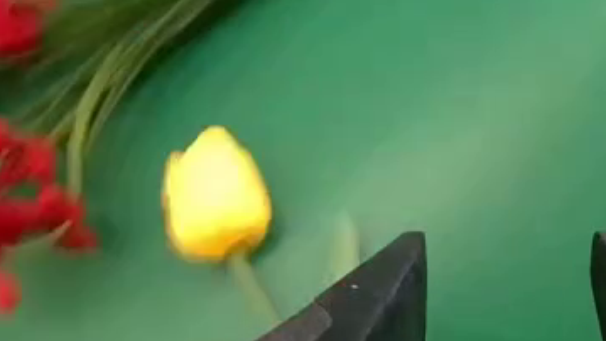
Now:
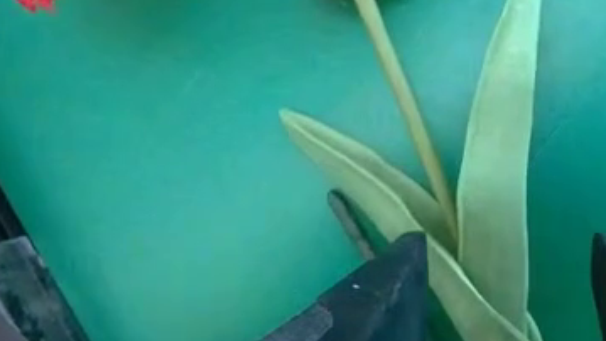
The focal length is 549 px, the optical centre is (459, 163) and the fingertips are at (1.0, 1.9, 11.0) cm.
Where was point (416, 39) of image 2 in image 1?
[277, 280]
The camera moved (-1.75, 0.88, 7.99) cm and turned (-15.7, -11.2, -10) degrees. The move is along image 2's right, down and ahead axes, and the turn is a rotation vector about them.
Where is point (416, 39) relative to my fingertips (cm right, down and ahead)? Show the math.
Same point in image 1: (277, 280)
Lens distortion: small
With the camera's turn undone = (277, 280) rotated by (15.7, 11.2, 10) degrees = (388, 104)
Disparity in y = 104 − 39 = 65 px
Pixels from centre = 104 − 163 = -59 px
Depth = (focal length × move down − pixels from centre × move ahead) / disparity = (549 × 0.88 − (-59) × 7.99) / 65 = (483.12 − (-471.41)) / 65 = 954.53 / 65 = 14.7 cm
Right of the camera = (x − centre x) × depth / focal length = (416 − 459) × 14.7 / 549 = -1.2 cm
Down from the camera = (y − centre y) × depth / focal length = (39 − 163) × 14.7 / 549 = -3.3 cm
Offset = (right, down, depth) − fingertips = (-1.2, -3.3, 14.7) − (1.0, 1.9, 11.0) = (-2.2, -5.2, 3.7) cm
Between the fingers? no
